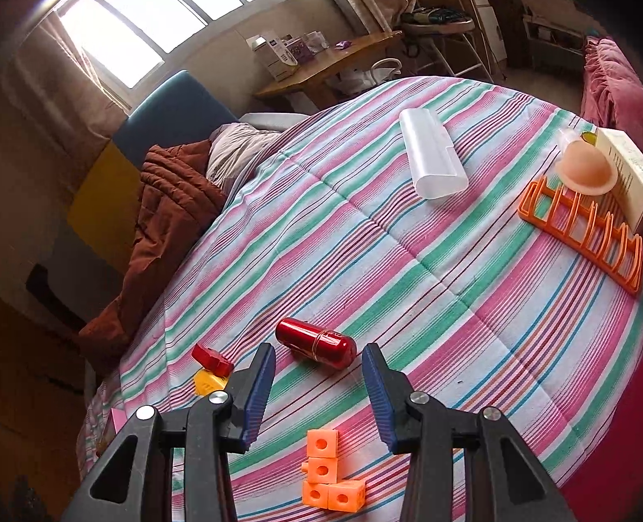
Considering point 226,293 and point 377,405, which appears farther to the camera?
point 226,293

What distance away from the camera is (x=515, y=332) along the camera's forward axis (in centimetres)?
12.8

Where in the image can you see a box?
[628, 172]

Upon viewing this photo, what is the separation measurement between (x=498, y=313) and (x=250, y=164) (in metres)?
0.46

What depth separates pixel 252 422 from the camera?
69mm

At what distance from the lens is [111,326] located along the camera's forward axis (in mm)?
369

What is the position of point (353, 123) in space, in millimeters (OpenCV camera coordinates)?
(53, -228, 372)

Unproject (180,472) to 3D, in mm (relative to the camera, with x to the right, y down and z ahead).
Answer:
(-168, 246, 183)

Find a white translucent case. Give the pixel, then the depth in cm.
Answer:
(433,153), 21.7 cm

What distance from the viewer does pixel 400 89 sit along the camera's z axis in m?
0.37

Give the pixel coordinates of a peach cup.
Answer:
[587,168]

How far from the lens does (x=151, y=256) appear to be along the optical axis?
0.40m

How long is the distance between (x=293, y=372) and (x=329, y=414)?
0.05 metres

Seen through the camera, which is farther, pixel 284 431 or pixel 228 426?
pixel 284 431

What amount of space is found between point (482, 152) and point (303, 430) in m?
0.32

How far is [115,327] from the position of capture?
37.2 cm

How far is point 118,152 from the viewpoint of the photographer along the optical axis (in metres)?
0.64

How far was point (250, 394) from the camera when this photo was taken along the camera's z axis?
0.255ft

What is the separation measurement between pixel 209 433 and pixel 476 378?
0.506 ft

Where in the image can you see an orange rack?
(587, 229)

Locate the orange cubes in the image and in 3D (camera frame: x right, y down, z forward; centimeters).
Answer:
(330, 476), at (0.7, 14.0, 12.1)

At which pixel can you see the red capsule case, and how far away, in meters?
[316,342], 0.177 meters

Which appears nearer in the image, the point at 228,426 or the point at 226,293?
the point at 228,426
